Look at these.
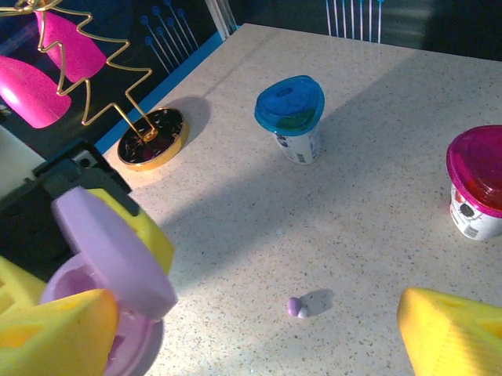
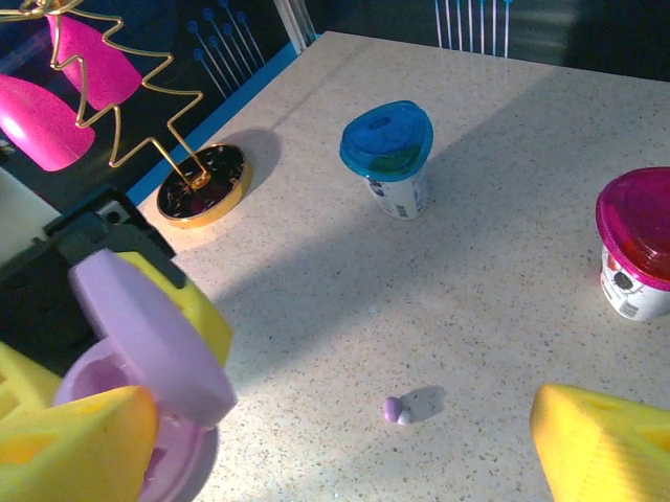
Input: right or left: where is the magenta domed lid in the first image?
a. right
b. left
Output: a
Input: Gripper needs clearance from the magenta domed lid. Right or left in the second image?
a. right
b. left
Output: b
